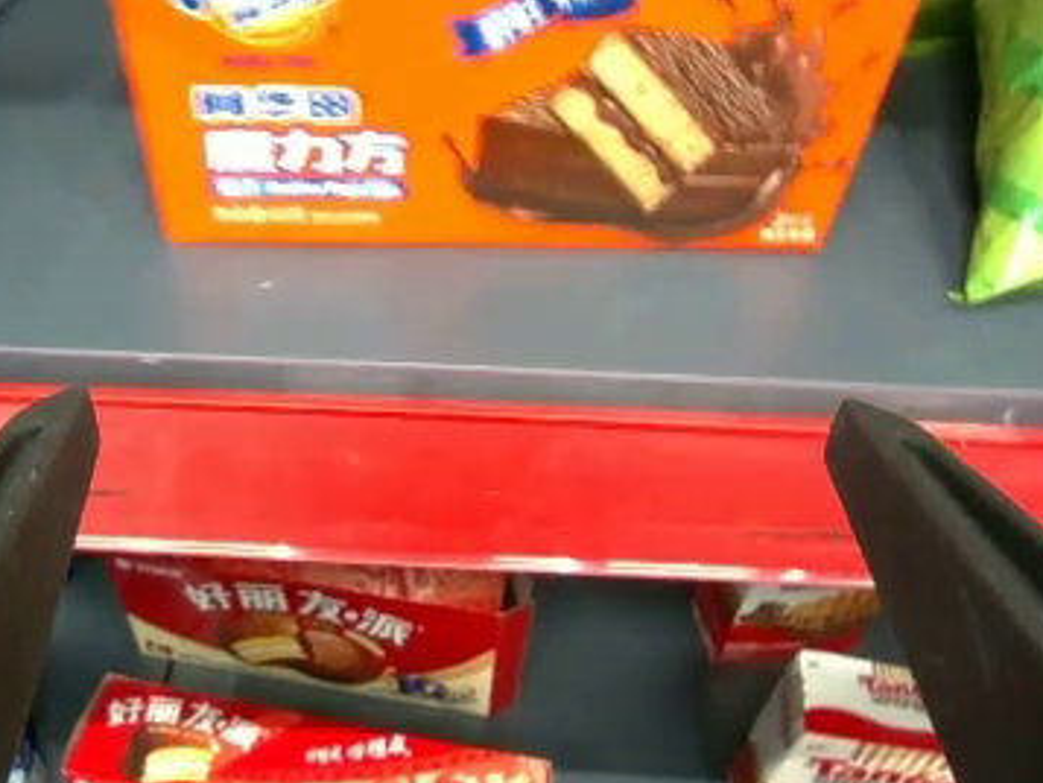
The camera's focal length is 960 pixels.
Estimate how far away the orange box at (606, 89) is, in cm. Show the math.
True size ≈ 17.8 cm
Endpoints: (132, 89), (883, 89)
Size in the image = 883 - 132 = 751 px
Distance from the camera = focal length × true size / size in the image = 960 × 17.8 / 751 = 22.8 cm
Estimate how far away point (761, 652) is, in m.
0.64
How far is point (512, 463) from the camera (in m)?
0.23
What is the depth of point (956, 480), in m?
0.10
